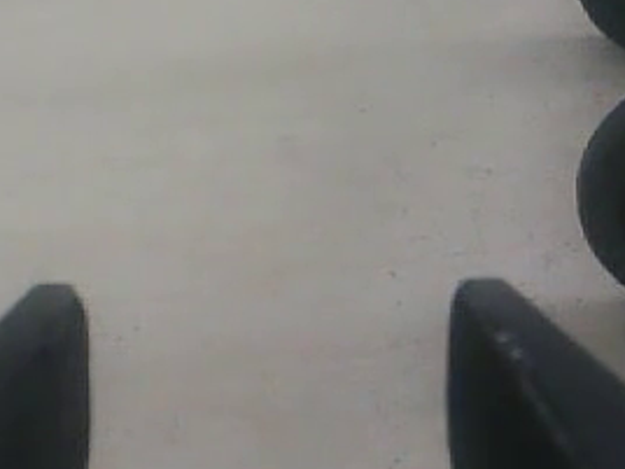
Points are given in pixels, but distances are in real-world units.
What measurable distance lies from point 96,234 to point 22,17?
0.19m

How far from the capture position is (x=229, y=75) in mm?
511

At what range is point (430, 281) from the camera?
0.40m

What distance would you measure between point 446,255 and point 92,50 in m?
0.22

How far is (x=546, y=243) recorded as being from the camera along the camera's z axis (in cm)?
40.6

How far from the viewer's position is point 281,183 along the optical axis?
1.469 feet

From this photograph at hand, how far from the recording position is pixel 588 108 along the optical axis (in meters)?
0.46

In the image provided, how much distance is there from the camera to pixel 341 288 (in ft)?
1.32

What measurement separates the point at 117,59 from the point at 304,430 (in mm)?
241

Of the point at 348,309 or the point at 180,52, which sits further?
the point at 180,52

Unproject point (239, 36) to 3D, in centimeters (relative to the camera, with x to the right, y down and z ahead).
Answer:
(-3.5, -9.4, 53.7)

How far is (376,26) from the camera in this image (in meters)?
0.53

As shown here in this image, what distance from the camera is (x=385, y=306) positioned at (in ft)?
1.29

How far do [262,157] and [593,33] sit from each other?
16.1 cm

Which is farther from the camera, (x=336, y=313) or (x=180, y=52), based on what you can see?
(x=180, y=52)

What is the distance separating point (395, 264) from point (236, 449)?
9.0cm

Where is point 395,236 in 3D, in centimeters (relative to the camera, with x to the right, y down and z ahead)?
(3.0, 0.1, 41.8)

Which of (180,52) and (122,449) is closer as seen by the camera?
(122,449)

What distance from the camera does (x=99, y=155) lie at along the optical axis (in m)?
0.48

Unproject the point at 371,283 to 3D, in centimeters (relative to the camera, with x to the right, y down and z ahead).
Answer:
(2.0, 1.7, 40.2)

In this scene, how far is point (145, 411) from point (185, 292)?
0.172 feet
